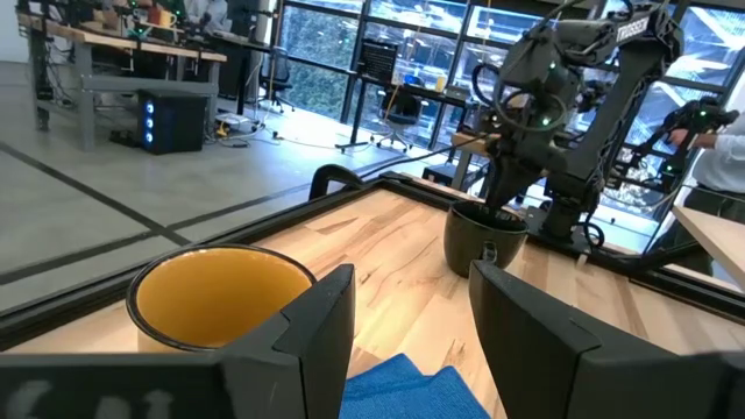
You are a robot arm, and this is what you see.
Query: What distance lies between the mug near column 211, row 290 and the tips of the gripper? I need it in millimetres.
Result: 214
